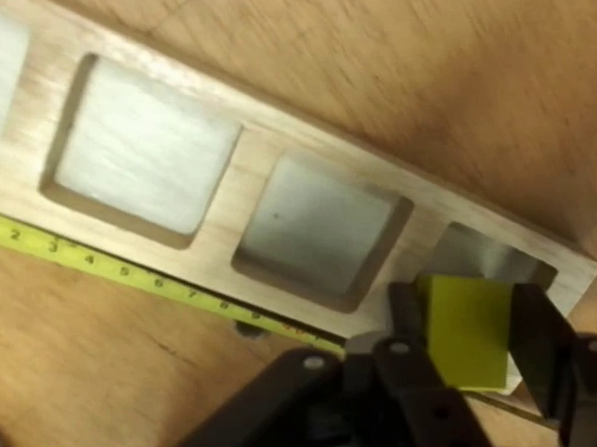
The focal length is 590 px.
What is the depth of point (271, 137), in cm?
15.2
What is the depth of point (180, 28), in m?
0.15
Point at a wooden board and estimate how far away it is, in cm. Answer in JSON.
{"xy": [54, 123], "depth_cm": 14.0}
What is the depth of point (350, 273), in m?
0.18
